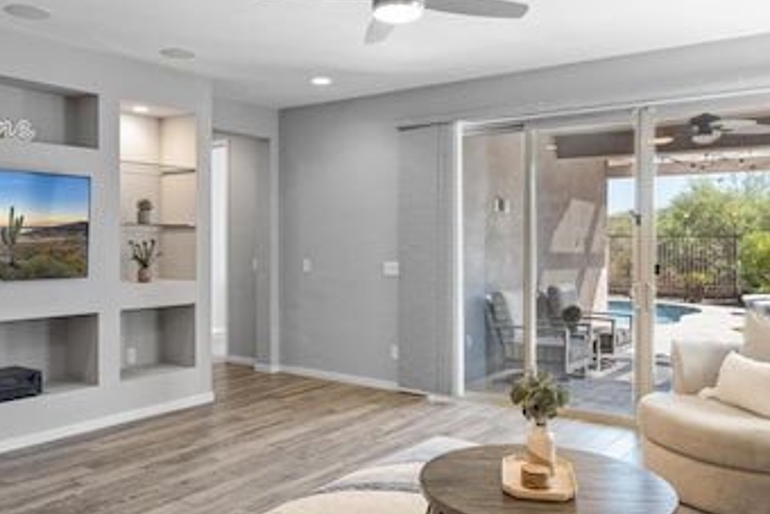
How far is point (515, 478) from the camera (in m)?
2.463
